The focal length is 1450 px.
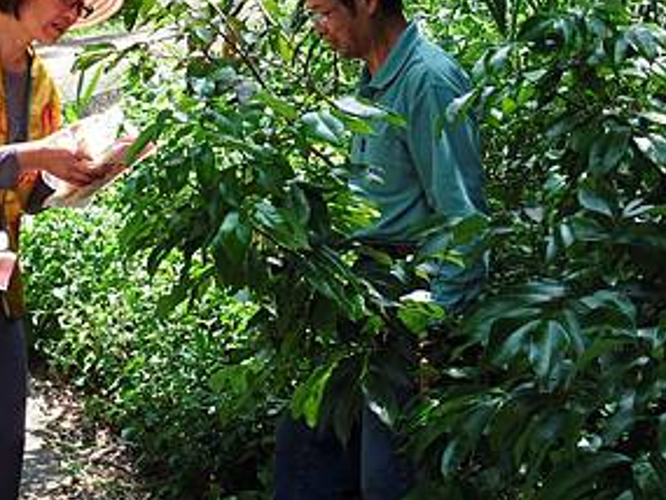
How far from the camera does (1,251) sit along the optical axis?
3196mm

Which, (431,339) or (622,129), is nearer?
(622,129)

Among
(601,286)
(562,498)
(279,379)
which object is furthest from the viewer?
(279,379)

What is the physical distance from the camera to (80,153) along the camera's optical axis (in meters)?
3.23

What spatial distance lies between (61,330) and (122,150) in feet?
8.19

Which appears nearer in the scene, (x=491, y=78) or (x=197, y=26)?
(x=491, y=78)

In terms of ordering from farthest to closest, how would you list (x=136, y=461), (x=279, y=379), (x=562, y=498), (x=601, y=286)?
(x=136, y=461) → (x=279, y=379) → (x=601, y=286) → (x=562, y=498)

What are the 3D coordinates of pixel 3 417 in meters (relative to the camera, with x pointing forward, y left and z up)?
(3.40, 0.78, -0.40)

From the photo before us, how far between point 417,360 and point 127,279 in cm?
279

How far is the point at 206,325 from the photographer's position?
16.6 ft

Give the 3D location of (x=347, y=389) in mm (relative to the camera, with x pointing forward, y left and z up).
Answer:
(2857, -27, -274)

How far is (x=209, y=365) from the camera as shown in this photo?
4.83 meters

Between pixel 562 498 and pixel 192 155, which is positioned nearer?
pixel 562 498

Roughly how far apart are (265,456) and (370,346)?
1.77 m

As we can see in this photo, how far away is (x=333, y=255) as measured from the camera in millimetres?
2743

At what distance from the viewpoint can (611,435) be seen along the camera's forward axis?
204cm

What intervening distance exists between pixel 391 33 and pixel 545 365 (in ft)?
5.39

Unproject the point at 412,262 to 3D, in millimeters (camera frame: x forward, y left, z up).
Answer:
(3021, -164, -27)

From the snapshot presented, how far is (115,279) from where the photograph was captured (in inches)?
221

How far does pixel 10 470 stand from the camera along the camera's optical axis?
3432 millimetres

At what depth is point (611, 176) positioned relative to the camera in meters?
2.65

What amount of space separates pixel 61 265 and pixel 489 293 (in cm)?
339

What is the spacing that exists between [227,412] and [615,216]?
126 centimetres
